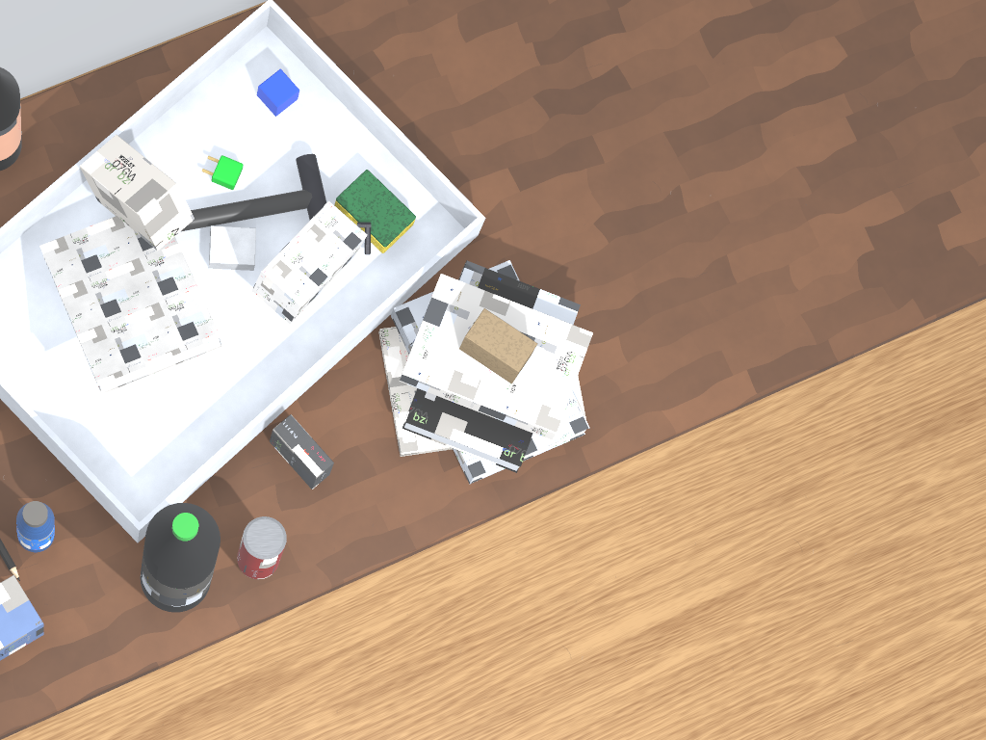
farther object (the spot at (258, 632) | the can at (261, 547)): The spot at (258, 632)
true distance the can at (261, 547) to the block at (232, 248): 0.4 m
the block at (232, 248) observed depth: 3.9 m
